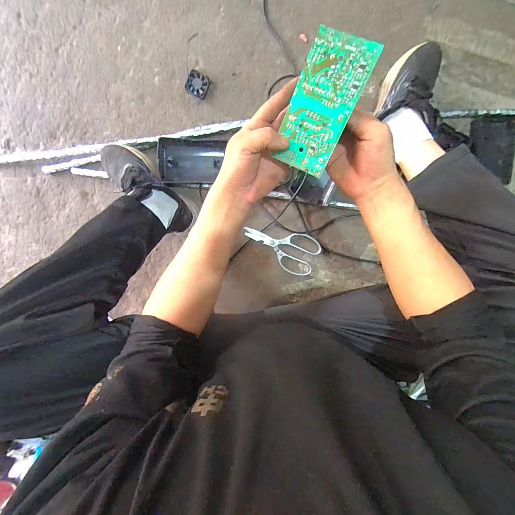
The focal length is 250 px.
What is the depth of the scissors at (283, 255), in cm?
64.0
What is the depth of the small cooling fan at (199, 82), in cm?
59.3
